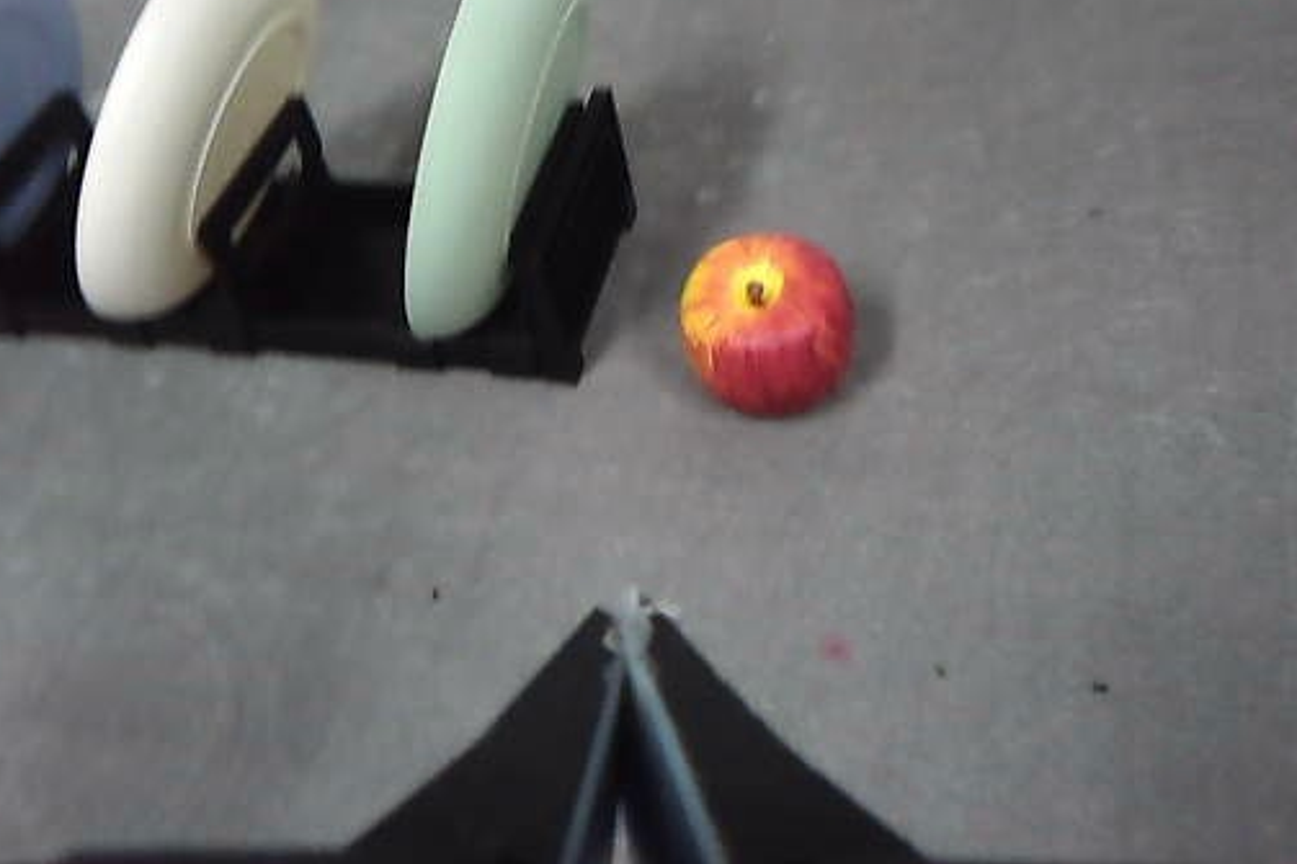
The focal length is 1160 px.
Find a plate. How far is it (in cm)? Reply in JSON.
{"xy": [220, 45], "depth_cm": 46.2}
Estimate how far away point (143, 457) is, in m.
0.53
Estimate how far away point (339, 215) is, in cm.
61.2
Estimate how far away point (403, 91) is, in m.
0.69
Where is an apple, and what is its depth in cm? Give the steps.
Position in the image: (764, 297)
Edge pixels: (767, 233), (767, 413)
Apparent size = 413 − 233 = 180 px
Physical size ≈ 7.3 cm
Depth = focal length × physical size / apparent size = 1160 × 7.3 / 180 = 47.0 cm
